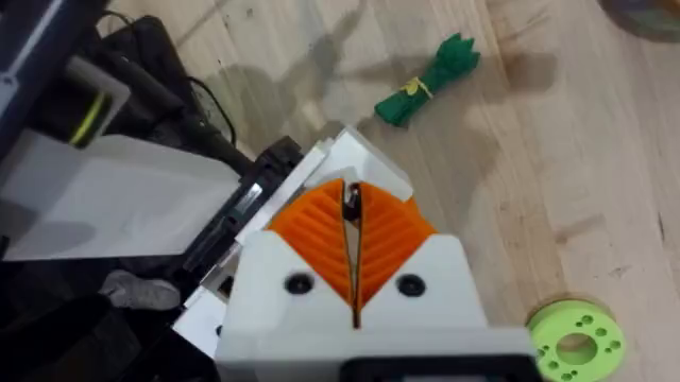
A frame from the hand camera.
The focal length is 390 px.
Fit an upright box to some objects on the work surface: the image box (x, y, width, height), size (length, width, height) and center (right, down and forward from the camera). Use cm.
green cloth bundle: [375, 34, 105, 92]; [9.8, 3.2, 2.1]; [7.8, -9.6, 34.5] cm

